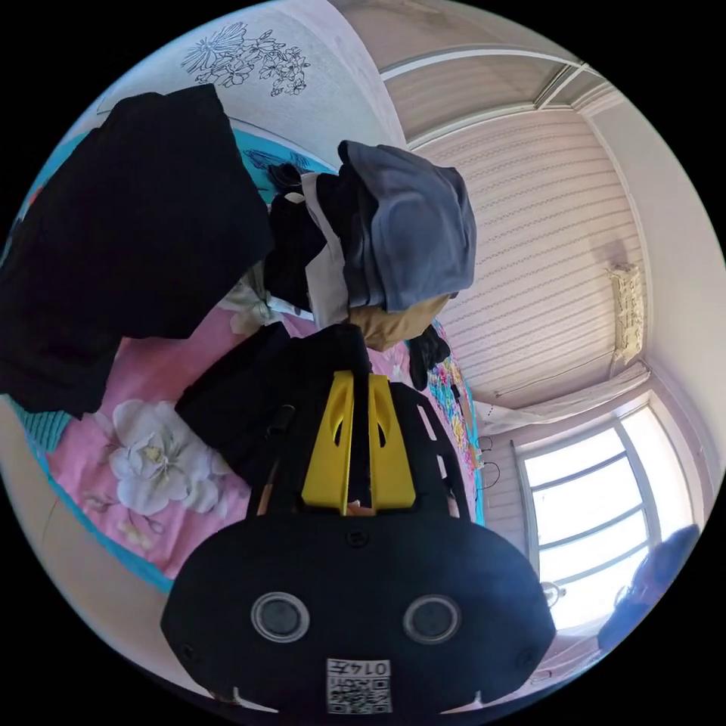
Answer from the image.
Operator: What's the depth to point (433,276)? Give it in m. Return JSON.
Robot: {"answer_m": 0.277}
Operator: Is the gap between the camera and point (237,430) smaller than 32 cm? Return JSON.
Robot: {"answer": true}
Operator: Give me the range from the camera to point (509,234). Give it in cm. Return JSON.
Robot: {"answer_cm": 132.8}
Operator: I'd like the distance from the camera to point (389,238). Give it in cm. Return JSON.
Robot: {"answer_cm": 22.2}
